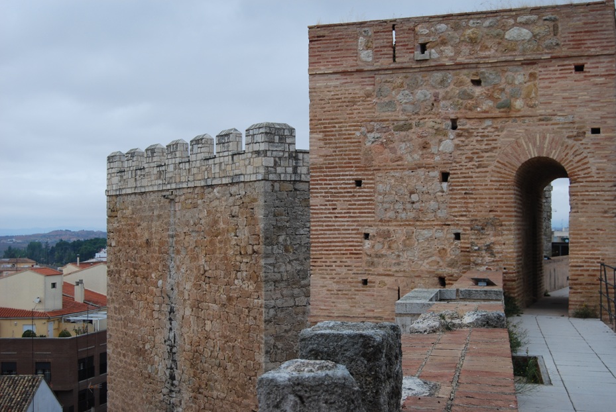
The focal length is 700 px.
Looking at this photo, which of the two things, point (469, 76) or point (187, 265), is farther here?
point (187, 265)

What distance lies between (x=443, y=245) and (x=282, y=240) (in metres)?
2.49

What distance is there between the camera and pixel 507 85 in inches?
390

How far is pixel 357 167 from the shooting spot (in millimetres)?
10516

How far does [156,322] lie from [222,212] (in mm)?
2967

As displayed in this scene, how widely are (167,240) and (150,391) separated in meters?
2.91

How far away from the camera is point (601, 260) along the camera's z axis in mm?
9438

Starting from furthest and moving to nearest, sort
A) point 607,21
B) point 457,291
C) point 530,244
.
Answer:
point 530,244, point 607,21, point 457,291

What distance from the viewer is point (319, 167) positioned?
1068 centimetres

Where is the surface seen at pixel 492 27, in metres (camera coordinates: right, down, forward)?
(2.62, -2.54, 9.95)

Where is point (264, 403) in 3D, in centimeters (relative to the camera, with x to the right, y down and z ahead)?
(-15, 69, 245)

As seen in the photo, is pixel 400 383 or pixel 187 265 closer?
pixel 400 383

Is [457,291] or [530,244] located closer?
[457,291]

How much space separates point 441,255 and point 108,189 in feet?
26.4

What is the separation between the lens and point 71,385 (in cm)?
2920

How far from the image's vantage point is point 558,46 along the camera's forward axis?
9.67 metres

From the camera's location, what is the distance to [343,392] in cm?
247

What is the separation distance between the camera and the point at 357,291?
34.7 feet

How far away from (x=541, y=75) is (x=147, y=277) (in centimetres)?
803

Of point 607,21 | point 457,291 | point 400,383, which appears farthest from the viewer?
point 607,21

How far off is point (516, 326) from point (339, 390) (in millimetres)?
6476

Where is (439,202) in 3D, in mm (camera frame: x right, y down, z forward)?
(1918, -53, 10172)

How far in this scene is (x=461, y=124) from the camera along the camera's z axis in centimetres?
1012
